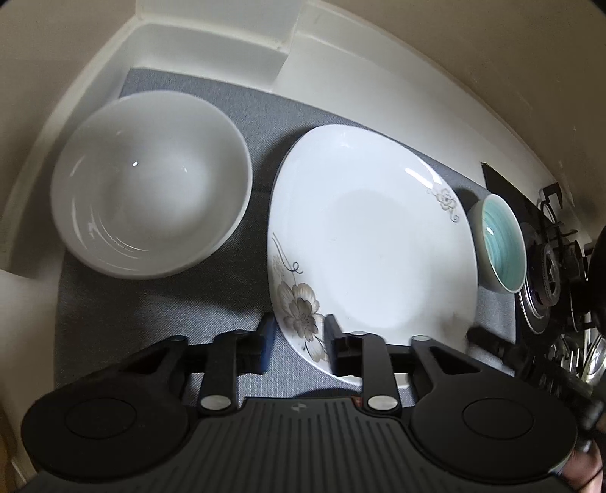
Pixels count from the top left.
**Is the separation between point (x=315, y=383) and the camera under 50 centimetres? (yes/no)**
yes

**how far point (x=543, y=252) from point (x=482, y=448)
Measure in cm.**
roughly 50.4 centimetres

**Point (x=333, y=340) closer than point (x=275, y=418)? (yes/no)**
no

